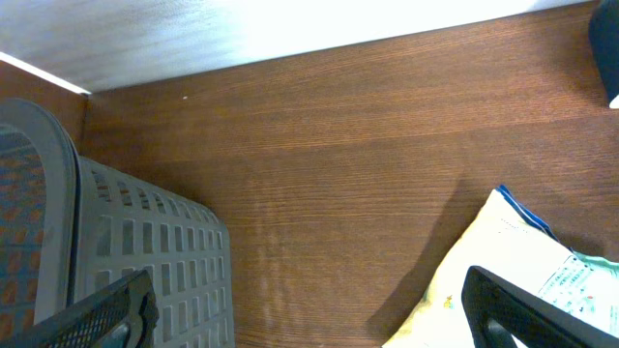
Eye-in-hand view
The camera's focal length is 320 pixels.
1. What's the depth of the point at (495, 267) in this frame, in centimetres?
It's 32.8 cm away.
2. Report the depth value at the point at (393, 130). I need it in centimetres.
Around 42.2 cm.
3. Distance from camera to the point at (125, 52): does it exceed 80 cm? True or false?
false
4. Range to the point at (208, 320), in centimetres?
Its depth is about 36.2 cm.
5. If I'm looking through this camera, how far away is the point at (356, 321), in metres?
Looks like 0.387 m.
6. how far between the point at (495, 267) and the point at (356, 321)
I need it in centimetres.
Around 17.2 cm.
